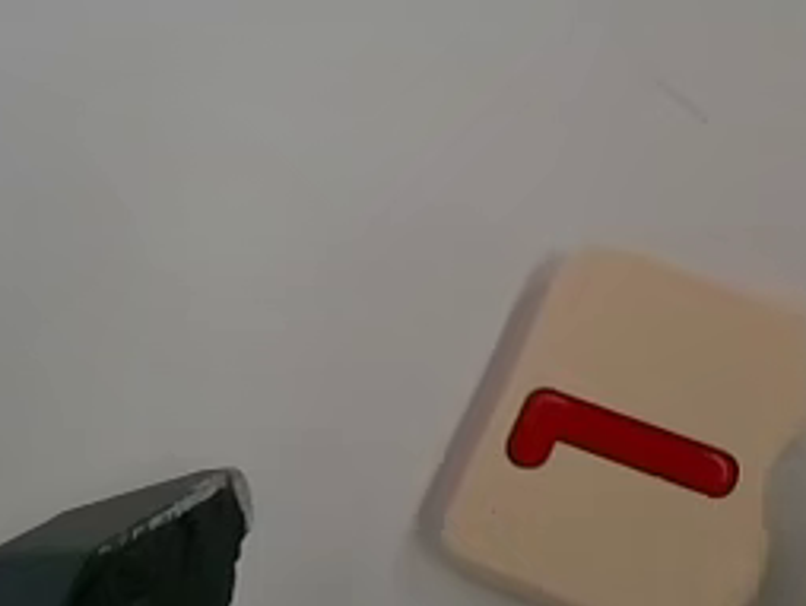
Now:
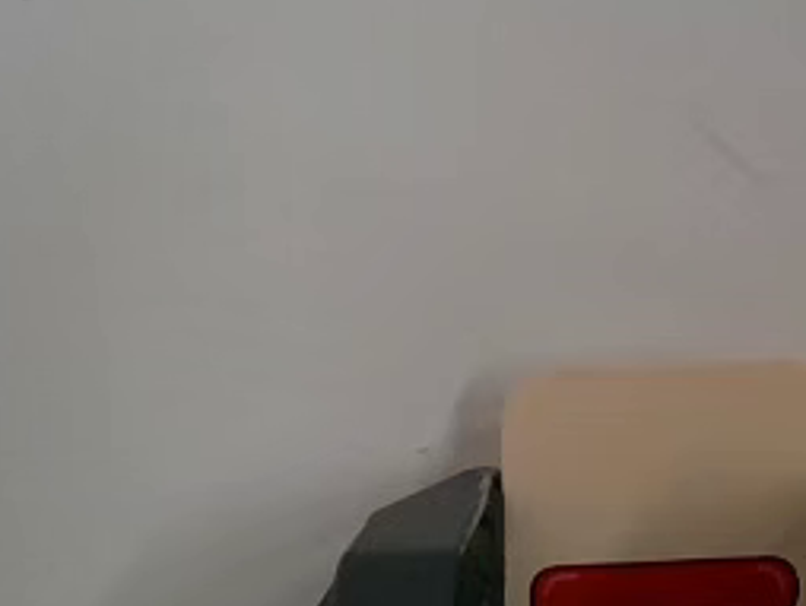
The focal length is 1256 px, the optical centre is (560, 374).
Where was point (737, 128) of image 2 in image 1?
[682, 61]
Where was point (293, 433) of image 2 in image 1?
[295, 340]
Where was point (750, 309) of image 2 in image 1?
[695, 218]
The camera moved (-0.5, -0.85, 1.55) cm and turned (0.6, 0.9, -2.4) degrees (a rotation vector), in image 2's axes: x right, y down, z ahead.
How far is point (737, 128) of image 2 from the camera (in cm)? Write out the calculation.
Match in image 1: (682, 61)
Lens distortion: small
Without the rotation = (682, 61) rotated by (-0.6, -0.9, 2.4) degrees = (675, 80)
Shift in x = 675 - 737 = -62 px
Pixels from centre = 675 - 560 = 115 px
Depth = (focal length × move right - pixels from centre × move ahead) / shift = (1256 × (-0.5) - 115 × 1.55) / (-62) = (-628 - 178.25) / (-62) = -806.25 / (-62) = 13.0 cm
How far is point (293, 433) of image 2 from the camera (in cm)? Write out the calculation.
Match in image 1: (295, 340)
Lens distortion: small
Without the rotation = (295, 340) rotated by (-0.6, -0.9, 2.4) degrees = (276, 342)
Shift in y = 342 - 433 = -91 px
Pixels from centre = 342 - 374 = -32 px
Depth = (focal length × move down - pixels from centre × move ahead) / shift = (1256 × (-0.85) - (-32) × 1.55) / (-91) = (-1067.6 - (-49.6)) / (-91) = -1018 / (-91) = 11.2 cm
